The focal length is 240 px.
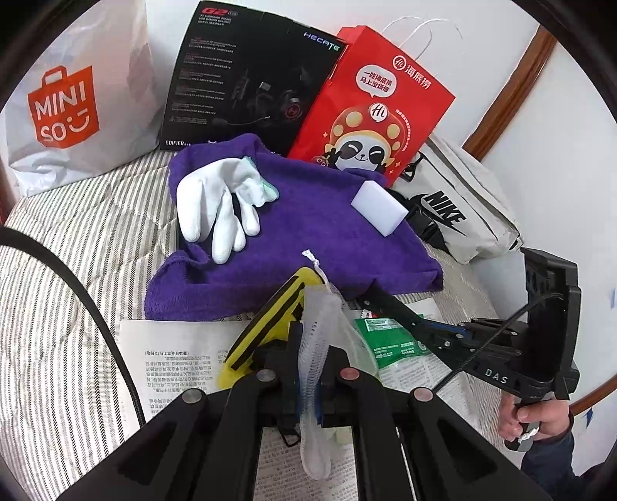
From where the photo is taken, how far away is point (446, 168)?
0.391 meters

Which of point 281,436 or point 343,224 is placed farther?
point 343,224

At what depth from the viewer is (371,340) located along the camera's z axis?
0.223 meters

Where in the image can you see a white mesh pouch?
(319,323)

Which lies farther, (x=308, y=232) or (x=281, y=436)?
(x=308, y=232)

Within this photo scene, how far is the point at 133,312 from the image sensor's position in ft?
0.500

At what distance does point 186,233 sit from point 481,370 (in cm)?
25.7

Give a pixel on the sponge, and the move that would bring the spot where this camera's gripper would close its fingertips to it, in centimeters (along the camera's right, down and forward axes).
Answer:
(380, 209), offset (11.6, -12.4, 21.4)

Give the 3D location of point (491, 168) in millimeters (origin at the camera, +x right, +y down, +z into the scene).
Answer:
(594, -317, 529)

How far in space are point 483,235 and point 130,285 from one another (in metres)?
0.583

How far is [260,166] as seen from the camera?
0.302 meters

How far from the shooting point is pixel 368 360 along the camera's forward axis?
0.487ft

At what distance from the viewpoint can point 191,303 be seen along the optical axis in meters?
0.155

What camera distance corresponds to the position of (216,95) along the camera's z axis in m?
0.238

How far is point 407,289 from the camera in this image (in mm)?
293

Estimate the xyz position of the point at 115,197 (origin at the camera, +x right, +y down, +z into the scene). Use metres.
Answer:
(-0.221, -0.082, 0.201)

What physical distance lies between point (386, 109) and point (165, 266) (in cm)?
38.5

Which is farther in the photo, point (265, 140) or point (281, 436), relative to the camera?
point (265, 140)

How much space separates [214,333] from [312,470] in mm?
125

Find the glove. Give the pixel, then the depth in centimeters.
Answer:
[208,200], 18.6 centimeters

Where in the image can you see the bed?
(58, 289)
